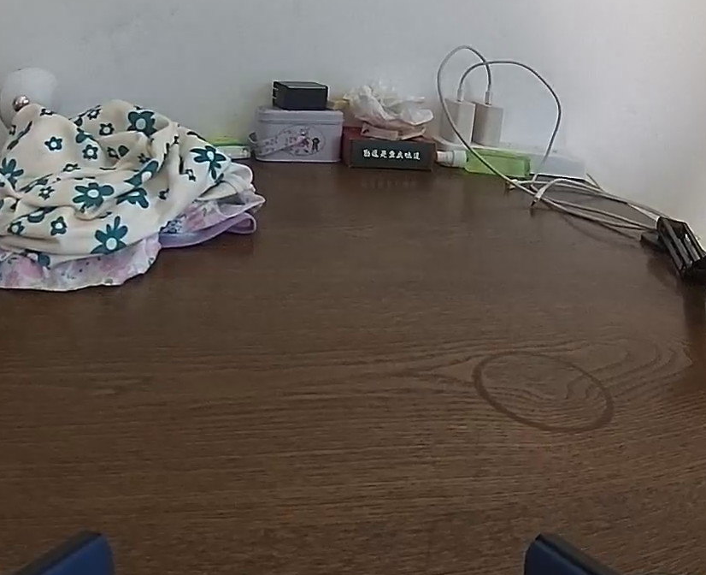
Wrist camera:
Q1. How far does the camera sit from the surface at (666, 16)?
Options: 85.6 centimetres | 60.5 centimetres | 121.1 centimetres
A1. 85.6 centimetres

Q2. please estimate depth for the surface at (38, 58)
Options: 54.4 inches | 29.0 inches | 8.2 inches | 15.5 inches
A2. 29.0 inches

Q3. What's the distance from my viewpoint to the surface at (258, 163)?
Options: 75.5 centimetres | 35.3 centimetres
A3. 75.5 centimetres

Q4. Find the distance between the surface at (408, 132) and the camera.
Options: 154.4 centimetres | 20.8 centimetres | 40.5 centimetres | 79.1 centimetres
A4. 79.1 centimetres

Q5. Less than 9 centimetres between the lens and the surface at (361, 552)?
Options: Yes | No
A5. No

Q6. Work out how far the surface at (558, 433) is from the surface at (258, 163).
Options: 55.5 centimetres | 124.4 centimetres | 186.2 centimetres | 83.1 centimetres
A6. 55.5 centimetres

